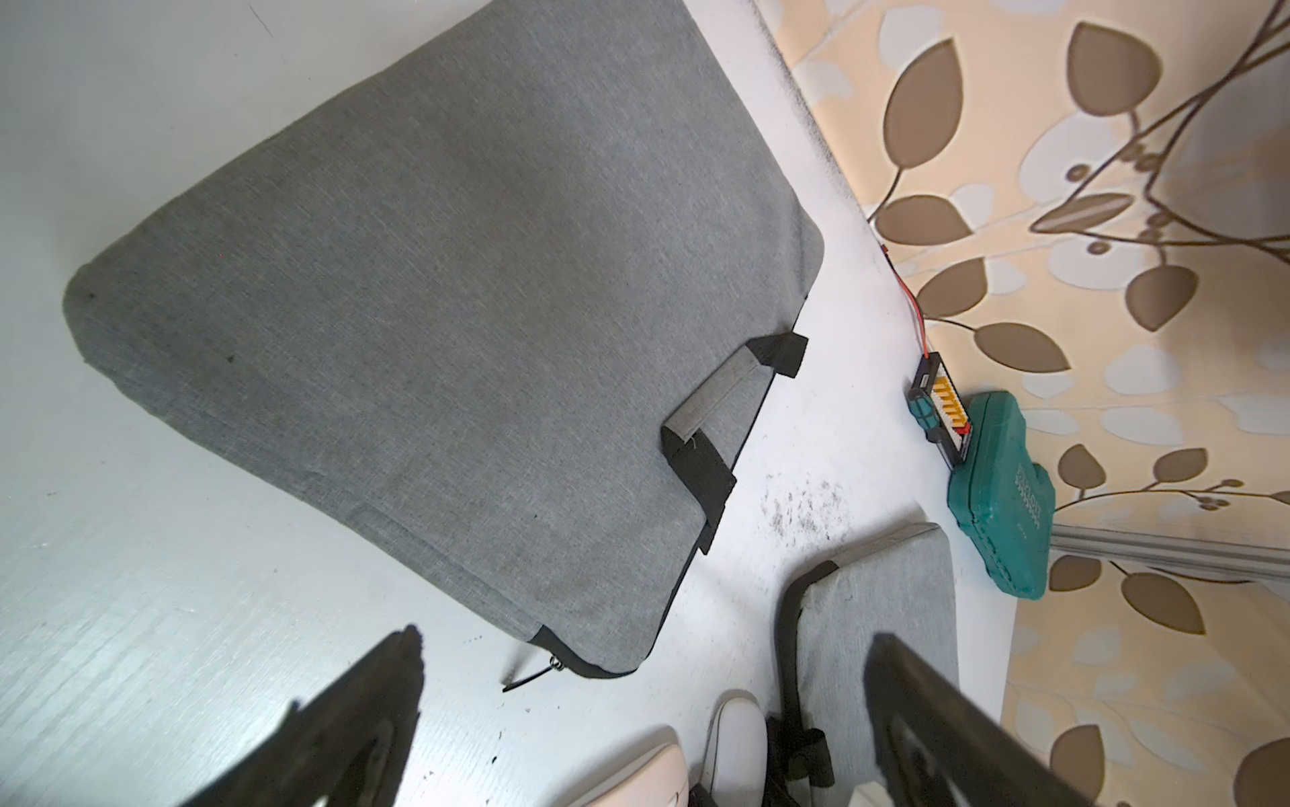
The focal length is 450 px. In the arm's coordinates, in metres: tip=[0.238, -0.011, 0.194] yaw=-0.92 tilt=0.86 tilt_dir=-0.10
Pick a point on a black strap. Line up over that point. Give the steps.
Black strap: at (701, 469)
Spot straight below the gripper: (448, 547)
Error right in the image ≈ 0.152 m
Error up in the image ≈ 0.033 m
Image right, in the arm's axes = (cos(yaw), sin(yaw)) = (cos(-0.92), sin(-0.92)) = (0.606, -0.796)
Image up, in the arm's axes = (-sin(yaw), cos(yaw)) = (0.796, 0.606)
Move = error right × image right + error up × image up = 0.152 × (0.606, -0.796) + 0.033 × (0.796, 0.606) = (0.118, -0.101) m
New position = tip + move = (0.238, -0.011) + (0.118, -0.101) = (0.356, -0.112) m
Distance to move = √(0.118² + (-0.101)²) = 0.155 m
Lined up to begin with (within 0.02 m)? 0.155 ≥ 0.02, so no
